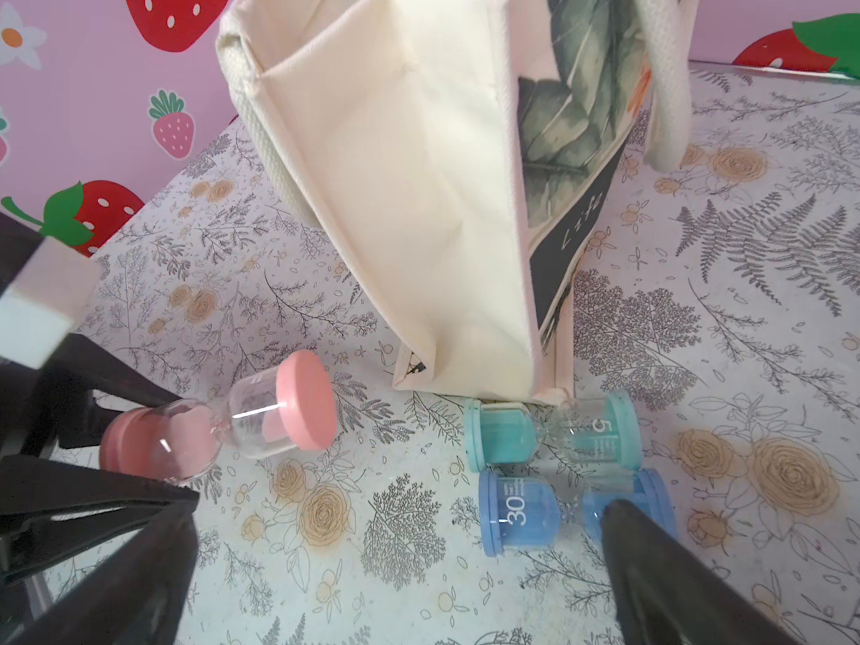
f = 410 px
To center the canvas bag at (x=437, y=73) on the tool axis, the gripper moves 14 millimeters to the right and 88 millimeters up.
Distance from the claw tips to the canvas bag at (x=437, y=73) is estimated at 139 millimeters.
